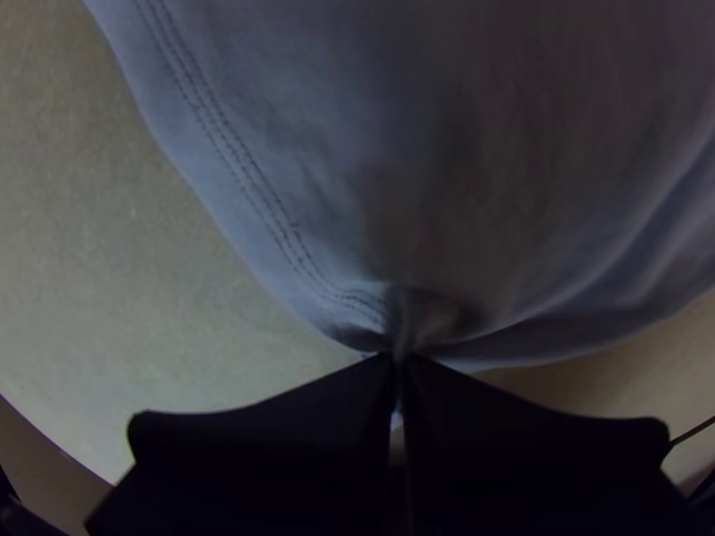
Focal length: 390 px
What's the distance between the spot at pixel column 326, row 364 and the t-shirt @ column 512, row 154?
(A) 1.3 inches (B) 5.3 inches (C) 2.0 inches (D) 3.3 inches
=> (D) 3.3 inches
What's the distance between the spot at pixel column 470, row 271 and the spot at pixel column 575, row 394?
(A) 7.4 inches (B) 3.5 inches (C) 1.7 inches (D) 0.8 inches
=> (B) 3.5 inches
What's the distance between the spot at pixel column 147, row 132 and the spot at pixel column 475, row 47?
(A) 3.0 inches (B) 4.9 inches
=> (A) 3.0 inches
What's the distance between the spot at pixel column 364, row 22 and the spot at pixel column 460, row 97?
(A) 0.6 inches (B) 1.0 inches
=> (B) 1.0 inches
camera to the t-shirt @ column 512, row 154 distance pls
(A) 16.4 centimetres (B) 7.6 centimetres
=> (B) 7.6 centimetres
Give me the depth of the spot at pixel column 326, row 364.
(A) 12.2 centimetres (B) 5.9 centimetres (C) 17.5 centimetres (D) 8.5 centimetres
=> (A) 12.2 centimetres
